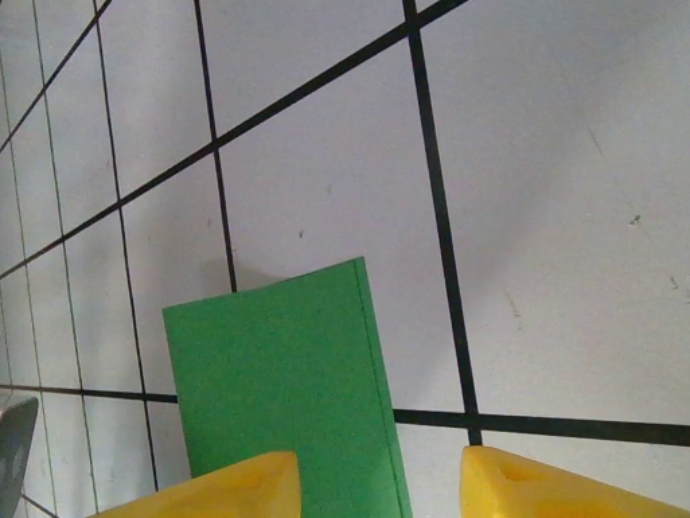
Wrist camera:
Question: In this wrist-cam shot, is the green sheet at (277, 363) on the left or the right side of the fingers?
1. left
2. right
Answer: 1

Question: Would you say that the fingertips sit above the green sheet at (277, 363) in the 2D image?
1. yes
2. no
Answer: 2

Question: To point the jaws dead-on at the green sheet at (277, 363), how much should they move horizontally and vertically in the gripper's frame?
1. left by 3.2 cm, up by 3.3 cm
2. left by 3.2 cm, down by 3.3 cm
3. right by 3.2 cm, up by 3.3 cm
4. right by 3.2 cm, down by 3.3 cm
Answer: 2

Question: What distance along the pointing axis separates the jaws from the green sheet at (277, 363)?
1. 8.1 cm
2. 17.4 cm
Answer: 1

